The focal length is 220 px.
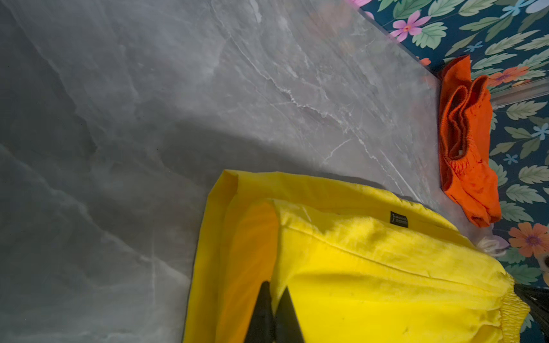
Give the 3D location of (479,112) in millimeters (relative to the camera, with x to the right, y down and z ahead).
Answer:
(461, -124, 480)

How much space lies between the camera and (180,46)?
144 mm

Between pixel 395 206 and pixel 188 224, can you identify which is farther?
pixel 395 206

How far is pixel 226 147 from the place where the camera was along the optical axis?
0.511 feet

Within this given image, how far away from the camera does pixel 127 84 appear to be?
0.408ft

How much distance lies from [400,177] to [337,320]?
0.680 ft

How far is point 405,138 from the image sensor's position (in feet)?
1.079

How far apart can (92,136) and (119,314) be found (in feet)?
0.289

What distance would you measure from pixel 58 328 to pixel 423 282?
27.9 cm

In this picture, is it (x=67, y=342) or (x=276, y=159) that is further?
(x=276, y=159)

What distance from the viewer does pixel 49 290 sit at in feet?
0.322

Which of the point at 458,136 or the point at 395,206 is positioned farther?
the point at 458,136

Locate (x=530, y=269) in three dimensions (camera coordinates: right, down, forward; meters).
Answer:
(0.678, 0.242, 0.567)

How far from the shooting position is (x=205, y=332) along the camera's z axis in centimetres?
13.0

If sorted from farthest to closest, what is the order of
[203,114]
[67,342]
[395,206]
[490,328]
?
1. [490,328]
2. [395,206]
3. [203,114]
4. [67,342]

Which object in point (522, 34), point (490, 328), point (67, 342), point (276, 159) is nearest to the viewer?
point (67, 342)

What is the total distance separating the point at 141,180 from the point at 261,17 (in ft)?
0.526

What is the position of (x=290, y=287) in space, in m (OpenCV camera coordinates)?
(0.011, 0.078, 0.155)

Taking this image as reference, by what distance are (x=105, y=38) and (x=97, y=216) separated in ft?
0.303

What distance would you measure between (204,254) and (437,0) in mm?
449

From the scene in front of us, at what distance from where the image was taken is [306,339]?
0.164 m

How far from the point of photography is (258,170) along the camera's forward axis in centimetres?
16.9

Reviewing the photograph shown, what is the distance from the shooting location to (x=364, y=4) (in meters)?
0.320
